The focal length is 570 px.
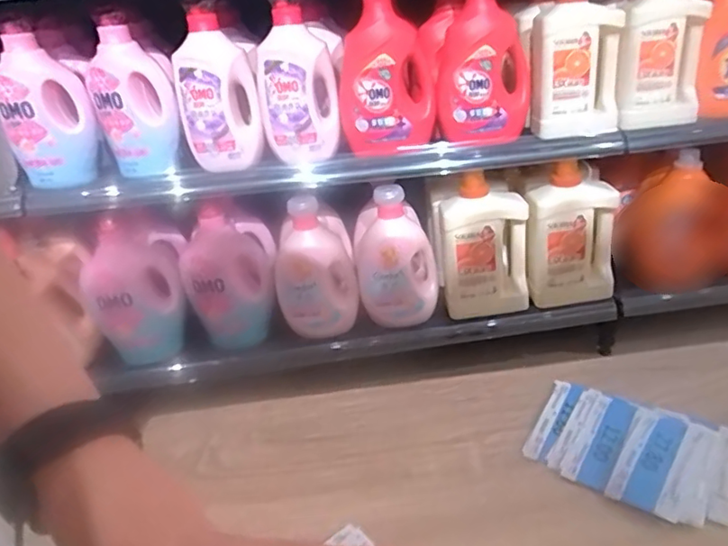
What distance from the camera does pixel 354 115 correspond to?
1.121m

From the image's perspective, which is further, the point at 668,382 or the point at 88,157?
the point at 88,157

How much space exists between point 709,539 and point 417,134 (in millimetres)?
993

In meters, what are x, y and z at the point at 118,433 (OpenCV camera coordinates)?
(-0.116, 0.076, 0.277)

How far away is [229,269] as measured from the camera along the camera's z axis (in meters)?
1.258

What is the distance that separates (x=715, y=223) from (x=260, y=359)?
1.173 meters

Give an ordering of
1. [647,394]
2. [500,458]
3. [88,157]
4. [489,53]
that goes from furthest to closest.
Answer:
[88,157] → [489,53] → [647,394] → [500,458]

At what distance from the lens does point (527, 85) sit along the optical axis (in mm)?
1166

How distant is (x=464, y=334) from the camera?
128.6 cm

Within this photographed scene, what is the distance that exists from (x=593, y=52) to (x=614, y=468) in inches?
38.45

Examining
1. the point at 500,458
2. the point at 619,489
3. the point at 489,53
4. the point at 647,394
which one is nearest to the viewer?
the point at 619,489

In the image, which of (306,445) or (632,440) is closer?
(632,440)

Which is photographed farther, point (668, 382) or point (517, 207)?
point (517, 207)

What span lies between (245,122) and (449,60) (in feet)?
1.395

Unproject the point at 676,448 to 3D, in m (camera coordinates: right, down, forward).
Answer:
(0.198, 0.111, 0.346)

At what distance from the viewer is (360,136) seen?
1146 mm

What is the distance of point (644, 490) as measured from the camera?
0.321m

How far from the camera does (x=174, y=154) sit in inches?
45.34

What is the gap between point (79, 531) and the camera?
0.779ft

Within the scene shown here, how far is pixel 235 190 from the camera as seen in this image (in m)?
1.192

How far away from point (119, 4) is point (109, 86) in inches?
5.82

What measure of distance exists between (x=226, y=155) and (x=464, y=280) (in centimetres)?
56.8

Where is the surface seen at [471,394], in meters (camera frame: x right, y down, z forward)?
(0.083, 0.093, 0.430)
